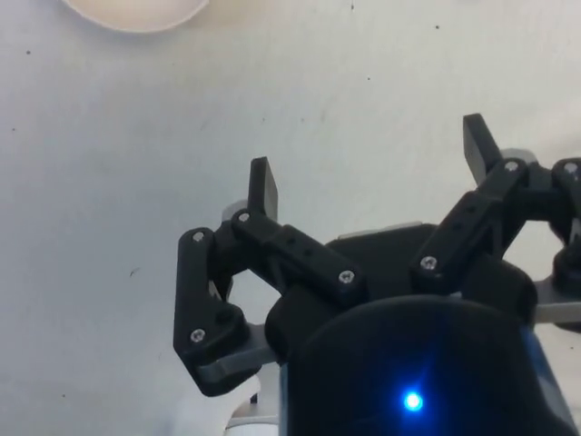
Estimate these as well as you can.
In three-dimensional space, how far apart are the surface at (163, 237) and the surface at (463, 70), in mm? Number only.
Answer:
301
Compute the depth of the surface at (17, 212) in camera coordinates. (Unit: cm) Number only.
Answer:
49.5
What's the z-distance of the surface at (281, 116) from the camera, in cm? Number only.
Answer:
45.6
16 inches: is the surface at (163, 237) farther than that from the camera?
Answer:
yes
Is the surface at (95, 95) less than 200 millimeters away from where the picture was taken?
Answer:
no
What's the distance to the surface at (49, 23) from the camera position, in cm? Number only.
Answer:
40.2
